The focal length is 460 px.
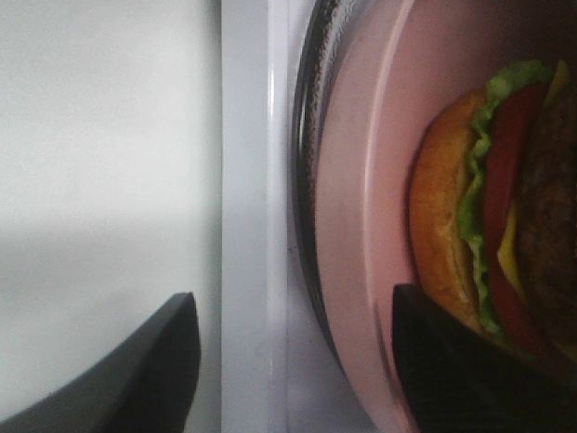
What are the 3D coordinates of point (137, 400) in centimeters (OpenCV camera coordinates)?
(-2.4, 2.9, 7.6)

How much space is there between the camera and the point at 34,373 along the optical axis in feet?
0.489

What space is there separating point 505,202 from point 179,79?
0.122m

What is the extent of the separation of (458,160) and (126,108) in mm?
118

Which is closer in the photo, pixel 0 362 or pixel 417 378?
pixel 417 378

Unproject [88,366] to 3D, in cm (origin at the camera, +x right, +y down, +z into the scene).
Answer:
(-6.7, 5.0, 16.0)

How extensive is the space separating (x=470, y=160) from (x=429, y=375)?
3.50 inches

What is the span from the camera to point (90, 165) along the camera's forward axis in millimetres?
154

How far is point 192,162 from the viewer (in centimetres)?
17.8

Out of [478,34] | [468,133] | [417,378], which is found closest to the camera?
[417,378]

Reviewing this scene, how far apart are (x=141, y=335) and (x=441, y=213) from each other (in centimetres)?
11.2

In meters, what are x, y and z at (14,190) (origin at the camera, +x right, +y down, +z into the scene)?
(-0.082, -0.008, 0.141)

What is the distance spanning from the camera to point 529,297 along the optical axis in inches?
5.99

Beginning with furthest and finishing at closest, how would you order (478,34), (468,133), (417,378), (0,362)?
(478,34)
(468,133)
(0,362)
(417,378)

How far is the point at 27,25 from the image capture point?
14.0 cm

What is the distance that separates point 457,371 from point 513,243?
82 mm

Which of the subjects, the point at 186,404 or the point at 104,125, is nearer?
the point at 186,404

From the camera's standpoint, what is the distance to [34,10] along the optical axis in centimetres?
14.1

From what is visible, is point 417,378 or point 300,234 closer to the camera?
point 417,378

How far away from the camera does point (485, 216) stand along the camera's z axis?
15.6cm

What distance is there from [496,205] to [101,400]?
0.425 feet

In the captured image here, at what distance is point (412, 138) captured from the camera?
0.592ft

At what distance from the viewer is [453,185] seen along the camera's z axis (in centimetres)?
16.4
